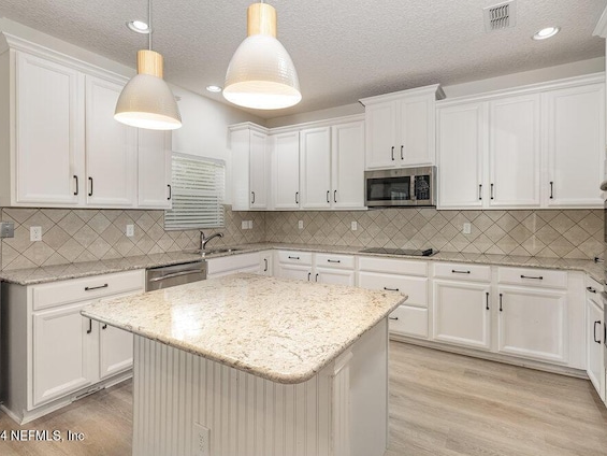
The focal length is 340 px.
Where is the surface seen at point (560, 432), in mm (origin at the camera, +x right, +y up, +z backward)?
(1578, -1257, -2063)

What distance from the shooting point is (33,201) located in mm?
2461

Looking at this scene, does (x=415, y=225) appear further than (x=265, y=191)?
No

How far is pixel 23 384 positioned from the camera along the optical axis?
7.34ft

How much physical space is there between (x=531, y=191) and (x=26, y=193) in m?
4.07

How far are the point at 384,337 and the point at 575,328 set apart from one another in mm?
2014

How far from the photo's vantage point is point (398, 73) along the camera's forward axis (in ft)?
11.2

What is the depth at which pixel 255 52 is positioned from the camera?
122cm

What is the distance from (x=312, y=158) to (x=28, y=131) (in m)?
2.81

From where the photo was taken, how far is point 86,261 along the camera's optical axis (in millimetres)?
3015

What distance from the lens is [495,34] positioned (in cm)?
267

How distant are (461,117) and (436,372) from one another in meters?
2.42

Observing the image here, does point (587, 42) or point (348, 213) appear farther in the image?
point (348, 213)

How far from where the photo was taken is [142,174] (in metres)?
3.15

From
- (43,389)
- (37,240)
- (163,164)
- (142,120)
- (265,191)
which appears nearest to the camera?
(142,120)

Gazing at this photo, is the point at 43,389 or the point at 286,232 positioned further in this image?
the point at 286,232

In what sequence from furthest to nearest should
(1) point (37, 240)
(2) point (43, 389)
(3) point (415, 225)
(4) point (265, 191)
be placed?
1. (4) point (265, 191)
2. (3) point (415, 225)
3. (1) point (37, 240)
4. (2) point (43, 389)

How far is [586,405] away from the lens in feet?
7.71

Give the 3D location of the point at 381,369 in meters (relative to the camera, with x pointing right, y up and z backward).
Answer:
(0.41, -0.74, -1.79)

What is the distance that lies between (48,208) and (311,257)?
8.30 ft

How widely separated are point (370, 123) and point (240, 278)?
2459mm

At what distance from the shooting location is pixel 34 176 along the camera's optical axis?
97.0 inches

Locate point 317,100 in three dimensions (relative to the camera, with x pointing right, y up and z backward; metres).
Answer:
(0.18, 1.60, -4.29)
